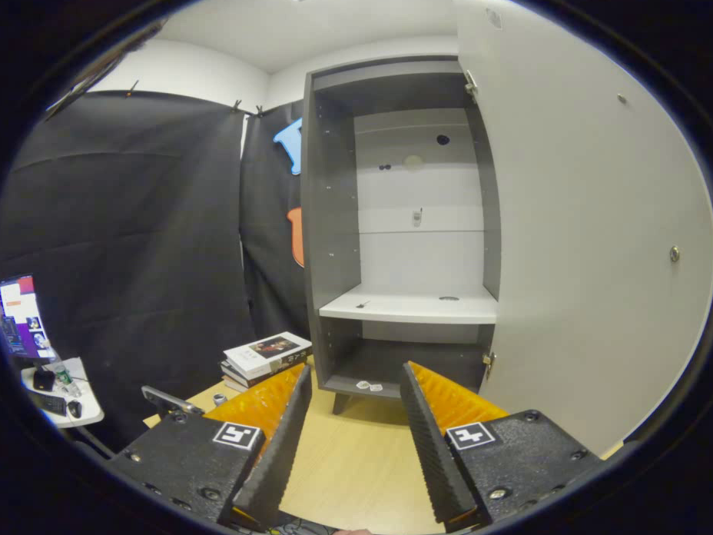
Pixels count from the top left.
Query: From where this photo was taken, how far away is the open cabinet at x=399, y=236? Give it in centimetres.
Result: 67.3
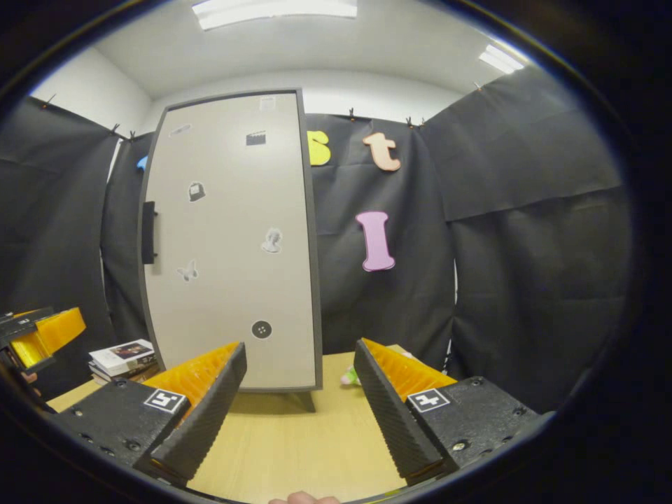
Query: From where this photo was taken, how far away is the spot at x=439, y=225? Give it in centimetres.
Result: 104.0
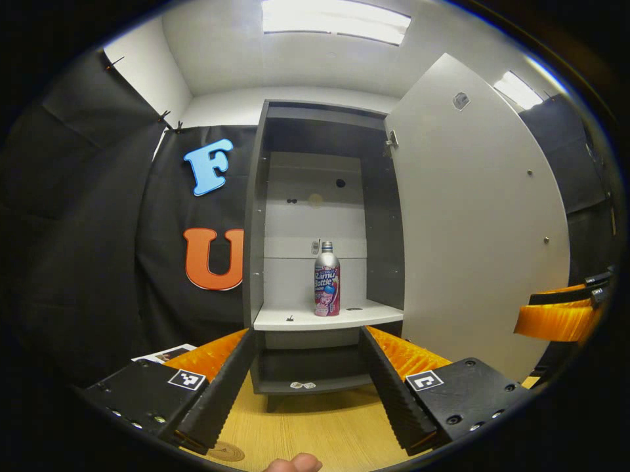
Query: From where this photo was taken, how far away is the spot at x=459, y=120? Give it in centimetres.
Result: 23.9
